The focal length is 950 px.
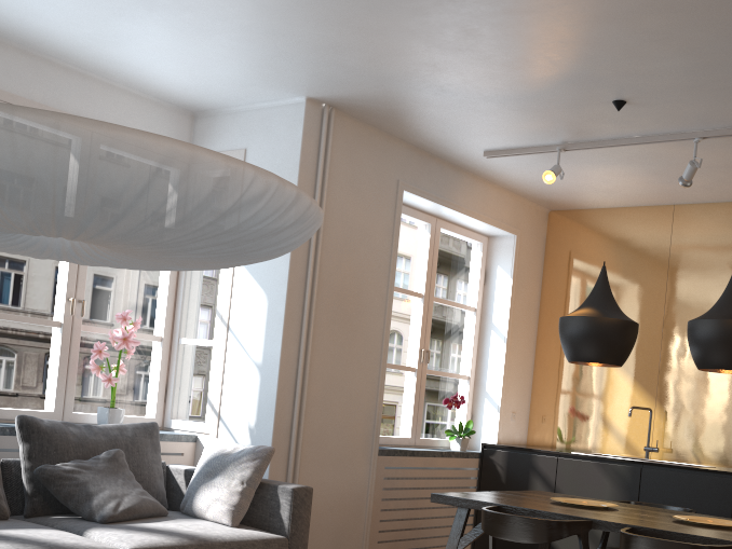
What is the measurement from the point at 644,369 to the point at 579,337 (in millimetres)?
2476

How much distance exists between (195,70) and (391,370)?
46721mm

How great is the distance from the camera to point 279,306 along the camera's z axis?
5479 millimetres

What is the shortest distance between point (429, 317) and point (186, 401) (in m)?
25.8

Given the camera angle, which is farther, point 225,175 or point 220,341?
point 220,341

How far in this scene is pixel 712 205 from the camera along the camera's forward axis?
6.88 m

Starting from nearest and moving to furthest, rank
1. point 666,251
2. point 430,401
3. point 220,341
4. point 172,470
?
point 172,470 < point 220,341 < point 666,251 < point 430,401

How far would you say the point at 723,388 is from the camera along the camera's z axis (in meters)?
6.57

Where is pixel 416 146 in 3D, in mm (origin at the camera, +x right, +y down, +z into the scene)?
(330, -823, 6333)

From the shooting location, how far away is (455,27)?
4373mm

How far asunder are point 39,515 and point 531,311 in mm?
4272

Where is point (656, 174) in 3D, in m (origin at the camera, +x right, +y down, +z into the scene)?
(1.92, -0.66, 6.31)

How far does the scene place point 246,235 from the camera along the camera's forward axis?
258 cm

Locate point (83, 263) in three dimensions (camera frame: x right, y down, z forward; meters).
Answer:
(-0.88, -0.03, 3.09)

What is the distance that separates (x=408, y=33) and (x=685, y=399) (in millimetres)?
3648

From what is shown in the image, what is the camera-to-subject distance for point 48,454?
4.60 meters

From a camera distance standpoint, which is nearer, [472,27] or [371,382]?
[472,27]

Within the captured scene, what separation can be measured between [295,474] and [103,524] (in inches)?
54.8

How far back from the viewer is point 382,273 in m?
6.12

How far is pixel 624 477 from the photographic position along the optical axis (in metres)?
6.19

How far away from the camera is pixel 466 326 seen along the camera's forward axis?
28.9 meters

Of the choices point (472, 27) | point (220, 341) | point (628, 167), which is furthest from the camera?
point (628, 167)
